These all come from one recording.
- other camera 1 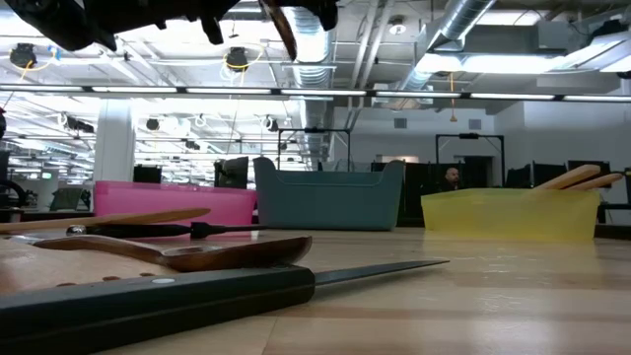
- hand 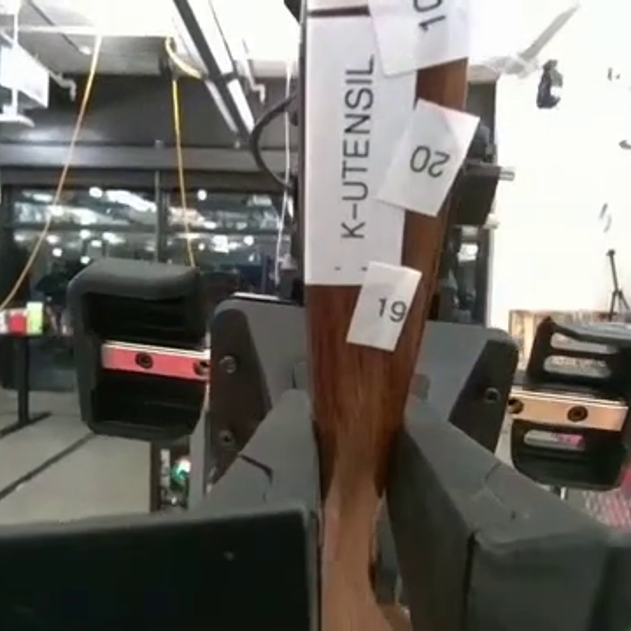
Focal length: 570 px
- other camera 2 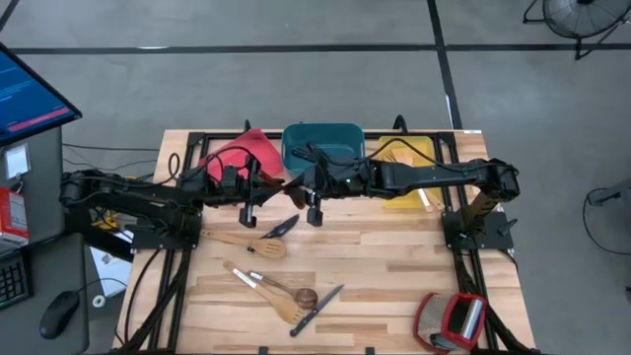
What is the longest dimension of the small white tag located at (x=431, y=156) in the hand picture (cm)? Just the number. 1.3
